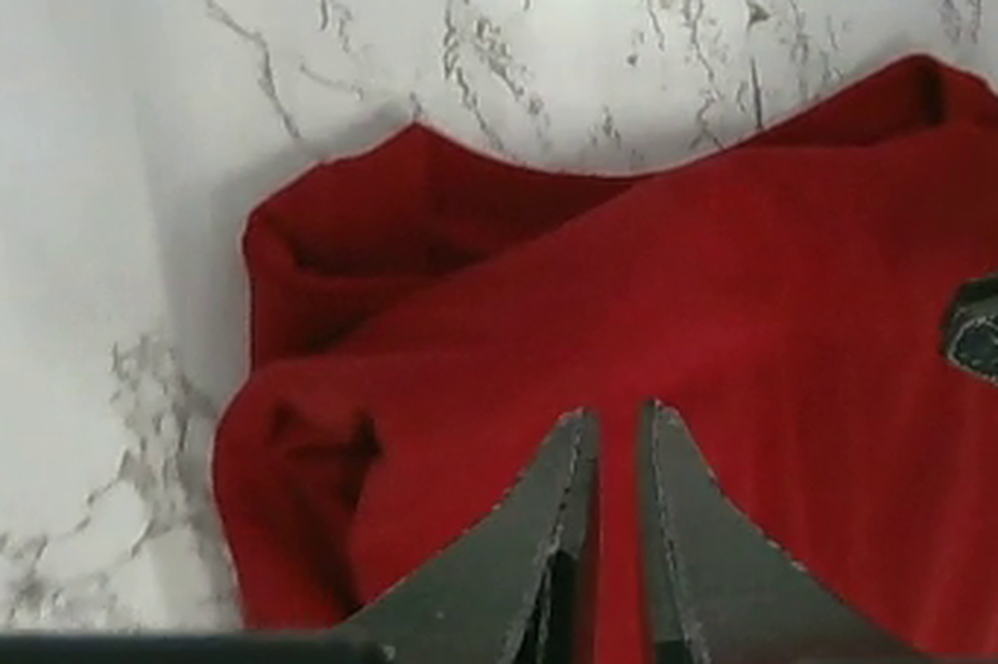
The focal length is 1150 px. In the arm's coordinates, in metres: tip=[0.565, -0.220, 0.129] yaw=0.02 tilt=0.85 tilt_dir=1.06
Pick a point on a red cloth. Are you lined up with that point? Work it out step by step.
Red cloth: pixel (449, 299)
Going straight down, the gripper lands at: (391, 310)
Offset right in the picture ≈ 0.011 m
Offset up in the picture ≈ 0.001 m
Picture right, in the arm's axes = (cos(yaw), sin(yaw)) = (cos(0.02), sin(0.02)) = (1.000, 0.020)
Picture up, in the arm's axes = (-sin(yaw), cos(yaw)) = (-0.020, 1.000)
Move = offset right × picture right + offset up × picture up = 0.011 × (1.000, 0.020) + 0.001 × (-0.020, 1.000) = (0.011, 0.001) m
Target = tip + move = (0.565, -0.220) + (0.011, 0.001) = (0.576, -0.219) m
Length of the move = √(0.011² + 0.001²) = 0.011 m
Lined up (within 0.02 m)? 0.011 < 0.02, so yes
